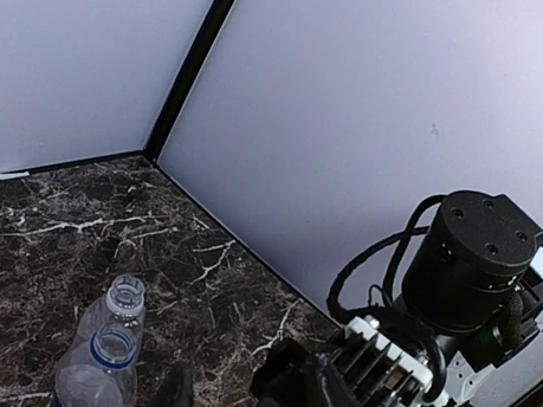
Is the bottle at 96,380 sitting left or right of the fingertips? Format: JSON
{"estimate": "left"}

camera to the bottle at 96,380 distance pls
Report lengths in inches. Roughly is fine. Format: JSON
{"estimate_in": 9}

